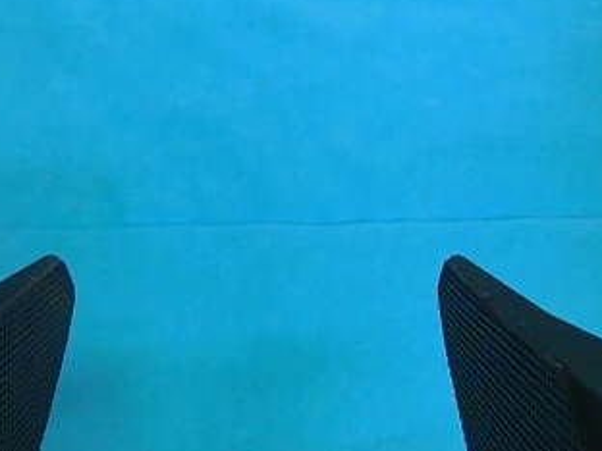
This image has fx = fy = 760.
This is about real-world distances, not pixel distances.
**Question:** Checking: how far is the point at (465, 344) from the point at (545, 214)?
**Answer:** 19.6 centimeters

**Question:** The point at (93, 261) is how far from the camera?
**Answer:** 23.6 centimeters

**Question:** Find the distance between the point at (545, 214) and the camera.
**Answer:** 31.5 centimeters

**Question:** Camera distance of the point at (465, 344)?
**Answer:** 13.4 centimeters

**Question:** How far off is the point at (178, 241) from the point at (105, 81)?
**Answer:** 5.9 centimeters

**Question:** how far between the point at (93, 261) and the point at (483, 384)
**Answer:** 14.8 centimeters

